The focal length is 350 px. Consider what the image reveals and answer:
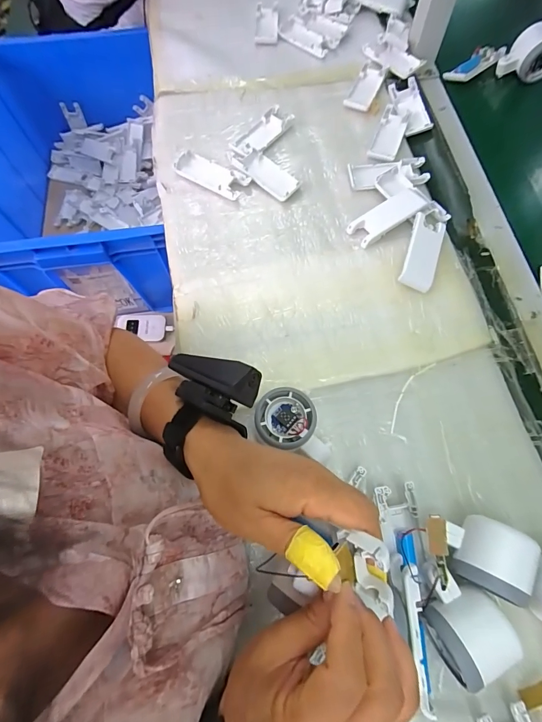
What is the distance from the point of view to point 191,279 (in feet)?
1.43

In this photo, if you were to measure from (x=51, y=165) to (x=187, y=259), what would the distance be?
0.70m

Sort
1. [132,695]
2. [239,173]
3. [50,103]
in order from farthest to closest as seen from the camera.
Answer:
[50,103]
[239,173]
[132,695]

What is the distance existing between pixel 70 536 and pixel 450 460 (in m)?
0.34

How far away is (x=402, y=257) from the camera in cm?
43.3

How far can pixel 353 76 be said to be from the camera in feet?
1.86

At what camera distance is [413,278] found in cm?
42.0

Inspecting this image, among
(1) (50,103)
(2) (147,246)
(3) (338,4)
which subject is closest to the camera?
(2) (147,246)

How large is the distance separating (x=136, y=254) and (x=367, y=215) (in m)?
0.36

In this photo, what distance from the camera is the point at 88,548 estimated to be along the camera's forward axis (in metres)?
0.19

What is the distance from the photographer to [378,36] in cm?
58.7

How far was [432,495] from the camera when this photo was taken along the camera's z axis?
0.35 metres

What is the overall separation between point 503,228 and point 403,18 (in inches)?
17.55

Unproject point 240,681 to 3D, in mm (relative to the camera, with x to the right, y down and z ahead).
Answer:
(-18, 193, 211)

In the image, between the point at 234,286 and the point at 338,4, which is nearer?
the point at 234,286

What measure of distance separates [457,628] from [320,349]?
10.75 inches

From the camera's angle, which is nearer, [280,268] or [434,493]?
[434,493]

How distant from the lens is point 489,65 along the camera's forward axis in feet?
1.89

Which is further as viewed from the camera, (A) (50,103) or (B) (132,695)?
(A) (50,103)

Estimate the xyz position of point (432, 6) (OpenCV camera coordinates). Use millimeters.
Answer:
(237, -521, 523)

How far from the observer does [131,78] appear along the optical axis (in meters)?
0.76

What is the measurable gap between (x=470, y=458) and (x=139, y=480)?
32.1 centimetres

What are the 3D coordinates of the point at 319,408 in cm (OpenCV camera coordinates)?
(5.4, 5.2, 38.8)
